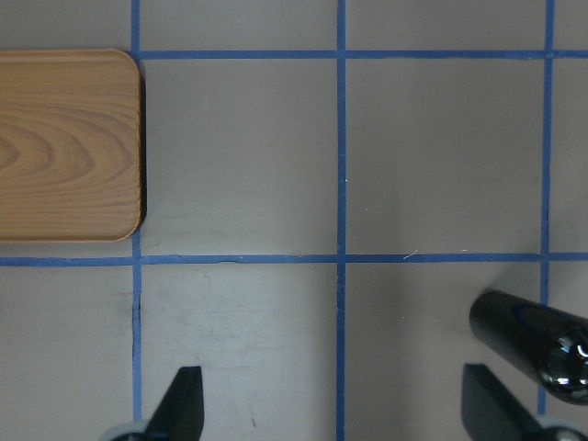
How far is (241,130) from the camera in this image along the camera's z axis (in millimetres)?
499

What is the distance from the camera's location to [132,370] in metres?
0.503

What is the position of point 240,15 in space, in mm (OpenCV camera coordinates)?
(-67, -239, 496)

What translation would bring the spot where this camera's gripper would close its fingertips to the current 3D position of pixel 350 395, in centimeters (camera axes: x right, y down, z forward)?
(5.1, 15.1, 34.5)

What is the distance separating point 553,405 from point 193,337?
0.440 metres

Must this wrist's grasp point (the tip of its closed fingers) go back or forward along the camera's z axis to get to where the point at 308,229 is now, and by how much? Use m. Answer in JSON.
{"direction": "forward", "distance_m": 0.341}

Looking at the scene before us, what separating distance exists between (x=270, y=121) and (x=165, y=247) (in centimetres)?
19.3

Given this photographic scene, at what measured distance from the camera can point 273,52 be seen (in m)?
0.497

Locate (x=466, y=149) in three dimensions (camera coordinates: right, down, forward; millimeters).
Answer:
(198, -83, 500)

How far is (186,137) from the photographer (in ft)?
1.635

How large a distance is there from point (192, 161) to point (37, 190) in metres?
0.184

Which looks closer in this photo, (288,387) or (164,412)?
(164,412)

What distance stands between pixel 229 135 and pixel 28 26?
0.878ft

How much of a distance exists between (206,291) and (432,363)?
28.2 centimetres

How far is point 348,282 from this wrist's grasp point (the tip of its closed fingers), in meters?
0.346

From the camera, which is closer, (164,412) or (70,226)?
(164,412)

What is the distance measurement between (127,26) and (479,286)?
51.5cm

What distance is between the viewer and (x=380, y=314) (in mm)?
504

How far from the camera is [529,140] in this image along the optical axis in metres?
0.500

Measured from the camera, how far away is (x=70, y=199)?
49.6cm

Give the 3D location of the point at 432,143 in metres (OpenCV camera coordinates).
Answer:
(0.158, -0.089, 0.500)

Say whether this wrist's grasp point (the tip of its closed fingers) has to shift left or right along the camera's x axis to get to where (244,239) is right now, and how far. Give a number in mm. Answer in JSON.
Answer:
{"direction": "left", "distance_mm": 75}

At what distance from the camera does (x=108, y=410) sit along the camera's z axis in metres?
0.504

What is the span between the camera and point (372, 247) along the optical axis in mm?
502
